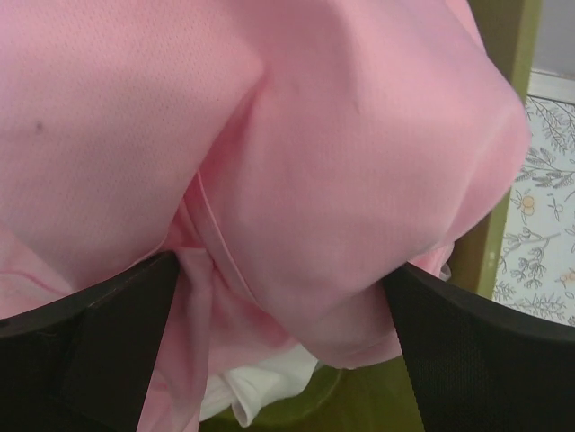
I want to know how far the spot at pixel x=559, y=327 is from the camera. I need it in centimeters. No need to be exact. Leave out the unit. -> 8
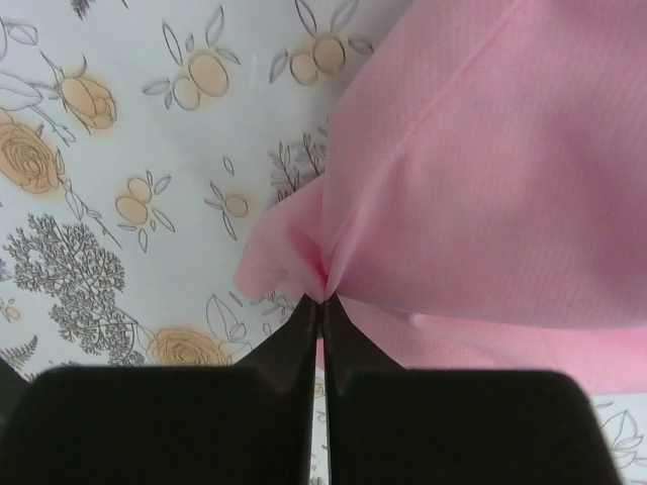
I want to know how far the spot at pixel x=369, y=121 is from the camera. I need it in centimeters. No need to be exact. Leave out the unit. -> 11
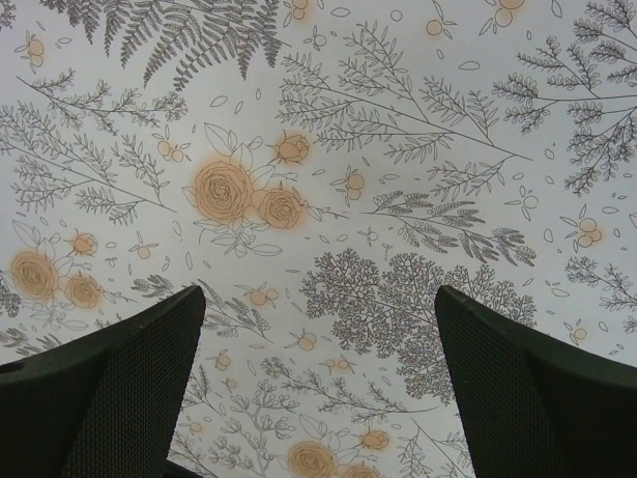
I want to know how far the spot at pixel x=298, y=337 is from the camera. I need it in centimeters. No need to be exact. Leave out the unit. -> 29
